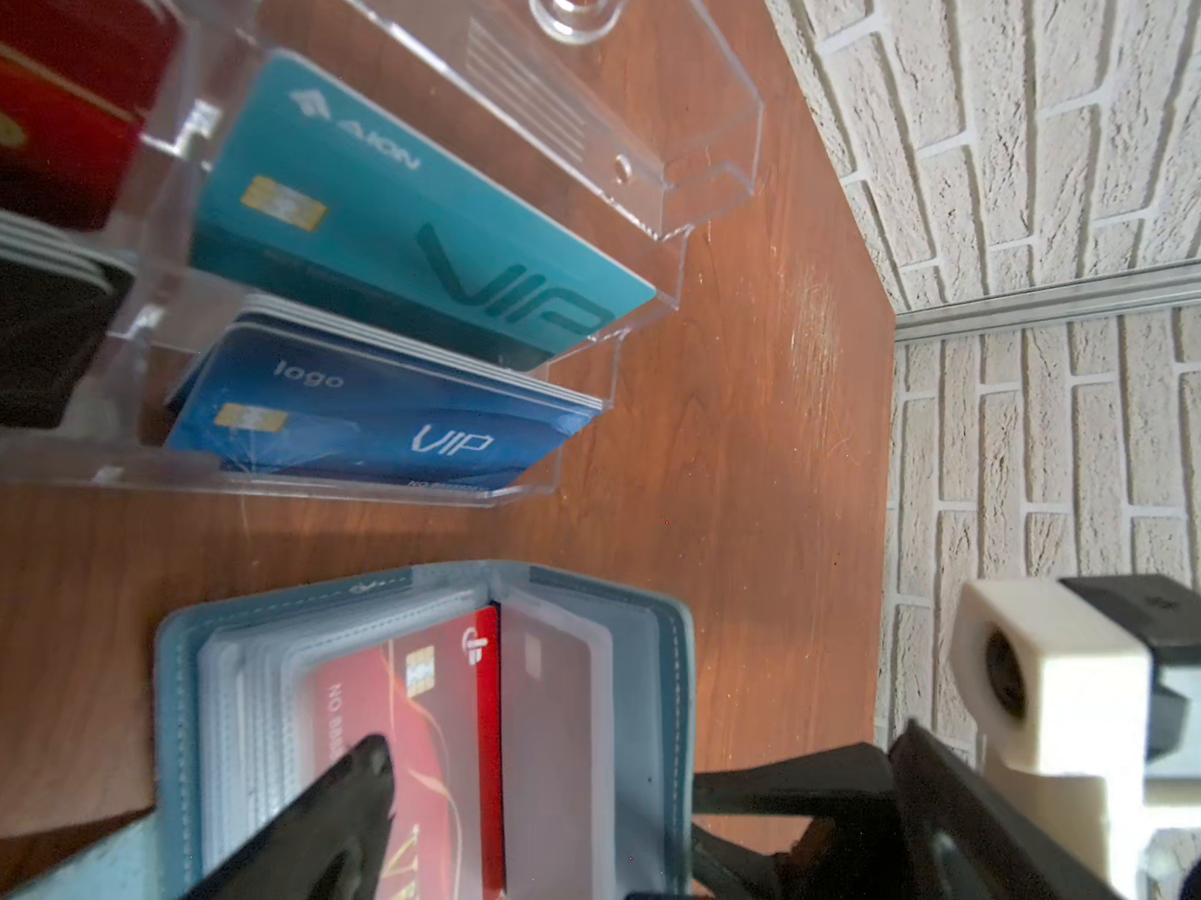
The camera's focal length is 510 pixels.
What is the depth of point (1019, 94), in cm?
42.8
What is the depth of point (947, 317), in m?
0.708
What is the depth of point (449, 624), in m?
0.148
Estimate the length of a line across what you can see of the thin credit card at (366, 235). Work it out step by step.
Real size ≈ 8.4 cm
Edge pixels: (224, 146), (555, 354)
Apparent size = √((555 - 224)² + (354 - 146)²) = 391 px
